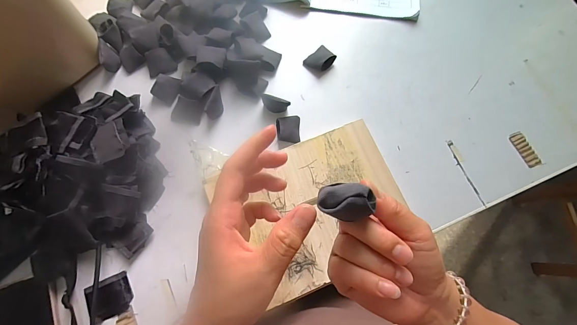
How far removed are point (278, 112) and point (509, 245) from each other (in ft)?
3.958

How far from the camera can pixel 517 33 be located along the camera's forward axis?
493mm

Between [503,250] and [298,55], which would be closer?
[298,55]

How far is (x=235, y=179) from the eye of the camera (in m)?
0.207

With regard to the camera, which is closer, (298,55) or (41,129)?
(41,129)

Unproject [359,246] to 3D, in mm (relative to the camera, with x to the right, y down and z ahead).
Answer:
(49, 58, 198)

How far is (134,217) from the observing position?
0.382 meters

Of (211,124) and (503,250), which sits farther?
(503,250)

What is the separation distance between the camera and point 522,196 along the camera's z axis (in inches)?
44.67

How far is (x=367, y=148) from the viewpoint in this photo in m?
0.413

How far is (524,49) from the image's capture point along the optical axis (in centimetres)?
48.6

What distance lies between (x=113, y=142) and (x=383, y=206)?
350mm

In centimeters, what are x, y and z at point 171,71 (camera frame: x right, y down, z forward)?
(-18.5, -14.5, 45.5)

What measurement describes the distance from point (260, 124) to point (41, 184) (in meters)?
0.284

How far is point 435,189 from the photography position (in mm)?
425

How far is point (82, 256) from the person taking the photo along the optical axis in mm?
382

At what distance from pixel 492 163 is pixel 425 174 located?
0.338 feet

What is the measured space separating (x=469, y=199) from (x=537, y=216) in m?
0.995

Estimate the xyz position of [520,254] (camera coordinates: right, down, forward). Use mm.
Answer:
(890, 354, 1102)

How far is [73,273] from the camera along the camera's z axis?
1.223 ft

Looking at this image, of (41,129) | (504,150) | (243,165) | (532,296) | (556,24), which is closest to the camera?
(243,165)

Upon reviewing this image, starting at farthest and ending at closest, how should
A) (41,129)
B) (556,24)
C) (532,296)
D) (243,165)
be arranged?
(532,296), (556,24), (41,129), (243,165)

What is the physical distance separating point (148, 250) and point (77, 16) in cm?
33.4
